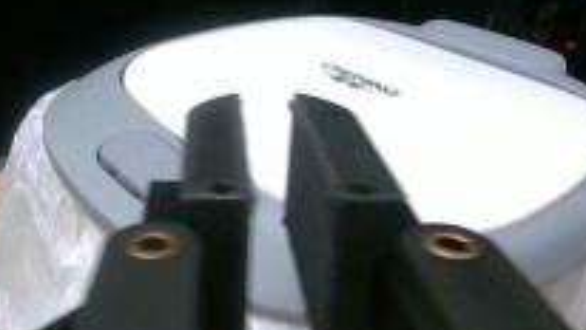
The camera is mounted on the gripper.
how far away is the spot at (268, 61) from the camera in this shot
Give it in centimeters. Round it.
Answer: approximately 26 cm
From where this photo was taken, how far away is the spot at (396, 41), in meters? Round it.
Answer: approximately 0.30 m
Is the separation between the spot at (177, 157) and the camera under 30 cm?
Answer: yes
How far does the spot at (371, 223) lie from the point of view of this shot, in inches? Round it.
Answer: approximately 3 in
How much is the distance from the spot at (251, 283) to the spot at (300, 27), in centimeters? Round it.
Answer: approximately 18 cm
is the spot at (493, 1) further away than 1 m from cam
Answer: yes
